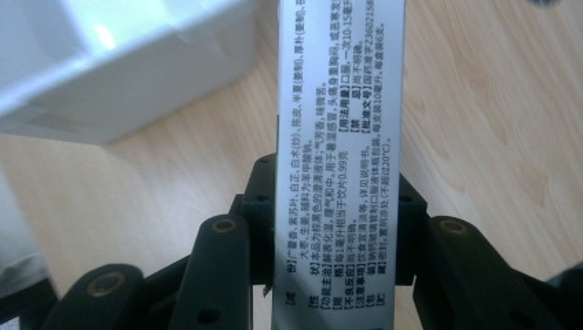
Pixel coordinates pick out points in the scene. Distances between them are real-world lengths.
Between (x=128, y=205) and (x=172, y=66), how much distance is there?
0.136 meters

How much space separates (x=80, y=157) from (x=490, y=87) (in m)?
0.373

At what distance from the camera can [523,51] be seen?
0.283 meters

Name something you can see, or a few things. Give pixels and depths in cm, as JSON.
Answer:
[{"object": "carton", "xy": [337, 138], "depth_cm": 7.1}]

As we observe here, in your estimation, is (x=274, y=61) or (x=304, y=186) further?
(x=274, y=61)

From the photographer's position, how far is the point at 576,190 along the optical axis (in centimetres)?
27.9

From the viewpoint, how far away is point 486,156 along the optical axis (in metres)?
0.275

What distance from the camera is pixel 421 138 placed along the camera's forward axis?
0.893 ft

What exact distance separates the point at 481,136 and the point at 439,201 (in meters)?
0.073

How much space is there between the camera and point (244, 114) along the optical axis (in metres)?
0.262

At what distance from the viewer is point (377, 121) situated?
0.233 ft

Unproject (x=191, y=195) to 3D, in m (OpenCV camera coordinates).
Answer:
(-0.085, 0.027, 0.256)

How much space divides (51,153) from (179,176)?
108 millimetres

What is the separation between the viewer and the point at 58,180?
249 millimetres

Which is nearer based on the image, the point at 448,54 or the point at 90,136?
the point at 90,136

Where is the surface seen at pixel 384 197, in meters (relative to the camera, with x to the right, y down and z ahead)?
(0.022, 0.008, 0.072)

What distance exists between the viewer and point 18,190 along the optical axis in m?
0.247

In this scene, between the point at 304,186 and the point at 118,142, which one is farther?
the point at 118,142
